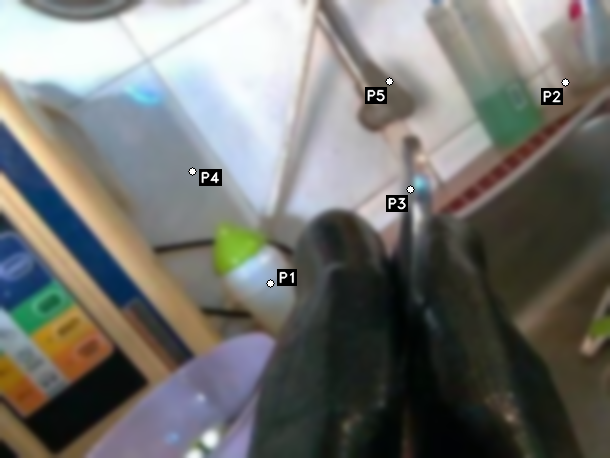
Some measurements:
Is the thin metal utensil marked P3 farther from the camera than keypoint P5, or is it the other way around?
Keypoint P5
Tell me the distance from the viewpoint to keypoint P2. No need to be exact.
About 591 millimeters
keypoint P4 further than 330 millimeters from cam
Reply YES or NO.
YES
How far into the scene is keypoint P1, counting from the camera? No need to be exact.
About 447 millimeters
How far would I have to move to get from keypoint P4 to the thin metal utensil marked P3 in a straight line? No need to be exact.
About 470 millimeters
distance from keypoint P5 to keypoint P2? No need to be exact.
About 237 millimeters
